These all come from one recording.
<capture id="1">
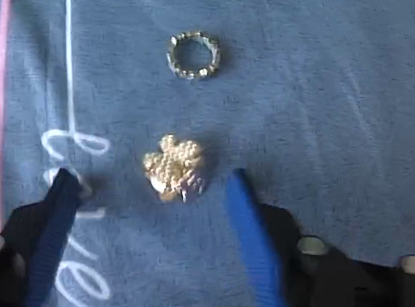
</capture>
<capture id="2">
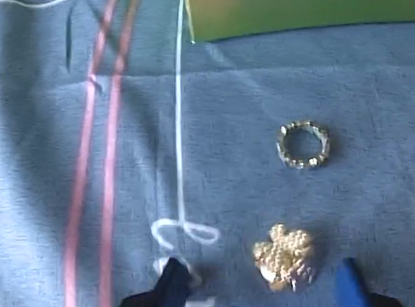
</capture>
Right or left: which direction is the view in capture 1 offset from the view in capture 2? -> Right.
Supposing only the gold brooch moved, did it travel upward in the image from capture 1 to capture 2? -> No.
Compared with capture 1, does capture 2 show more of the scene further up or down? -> Up.
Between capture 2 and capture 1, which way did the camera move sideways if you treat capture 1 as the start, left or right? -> Left.
